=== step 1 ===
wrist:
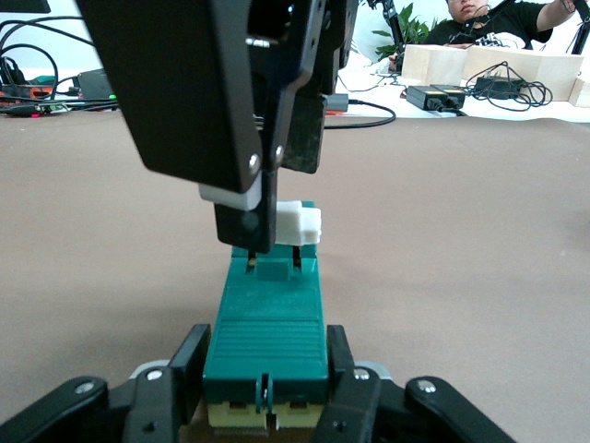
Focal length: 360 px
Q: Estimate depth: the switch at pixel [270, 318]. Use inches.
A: about 5.5 inches
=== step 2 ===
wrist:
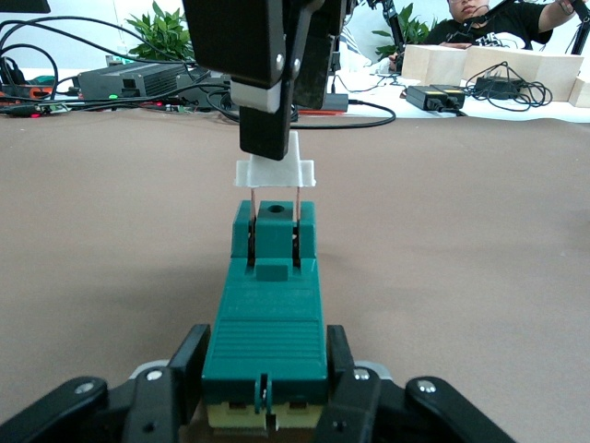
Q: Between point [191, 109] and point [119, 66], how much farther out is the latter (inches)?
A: about 4.2 inches
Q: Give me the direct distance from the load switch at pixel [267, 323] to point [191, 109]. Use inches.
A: about 21.2 inches
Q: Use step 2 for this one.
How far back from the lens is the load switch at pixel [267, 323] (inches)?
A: about 5.4 inches
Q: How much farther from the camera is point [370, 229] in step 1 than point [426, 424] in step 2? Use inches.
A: 6.4 inches
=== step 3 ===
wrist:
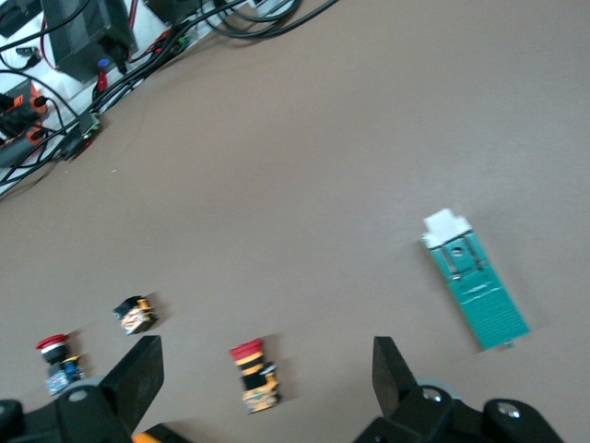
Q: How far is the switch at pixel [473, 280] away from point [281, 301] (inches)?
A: about 8.4 inches
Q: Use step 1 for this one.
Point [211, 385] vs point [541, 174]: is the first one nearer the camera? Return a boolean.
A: true
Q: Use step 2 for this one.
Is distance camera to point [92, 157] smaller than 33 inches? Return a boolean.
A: true
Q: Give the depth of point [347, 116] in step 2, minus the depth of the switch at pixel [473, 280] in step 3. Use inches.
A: 10.4 inches
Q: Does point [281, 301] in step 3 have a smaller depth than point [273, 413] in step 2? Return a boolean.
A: false
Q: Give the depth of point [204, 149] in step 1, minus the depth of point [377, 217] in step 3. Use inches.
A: -12.0 inches
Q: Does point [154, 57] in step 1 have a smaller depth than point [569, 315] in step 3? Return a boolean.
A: true
